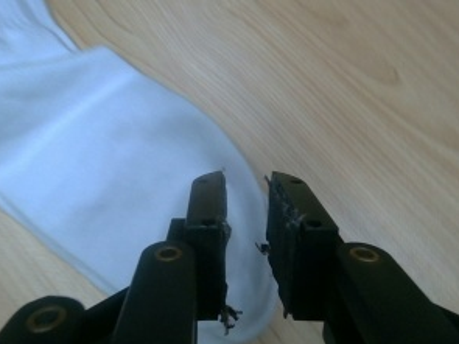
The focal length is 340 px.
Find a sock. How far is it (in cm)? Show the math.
Location: (78, 140)
Opposite edges: (33, 231), (134, 68)
Apparent size = √((134 - 33)² + (231 - 68)²) = 192 px
Physical size ≈ 9.1 cm
Distance from the camera = focal length · physical size / apparent size = 340 · 9.1 / 192 = 16.1 cm
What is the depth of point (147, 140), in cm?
16.0
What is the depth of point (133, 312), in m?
0.06
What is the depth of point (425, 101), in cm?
18.2
